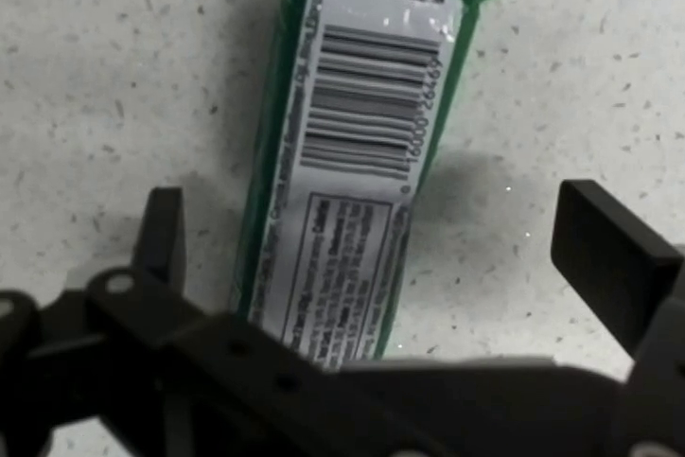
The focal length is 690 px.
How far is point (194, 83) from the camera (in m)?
0.171
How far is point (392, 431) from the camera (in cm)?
7.3
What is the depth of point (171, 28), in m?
0.166
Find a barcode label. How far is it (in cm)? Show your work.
Pixel: (378, 68)
Opposite edges: (359, 173), (382, 33)
Size in the image = √((382 - 359)² + (173 - 33)²) = 142 px
Real size ≈ 3.1 cm
Depth = focal length · real size / size in the image = 690 · 3.1 / 142 = 15.1 cm
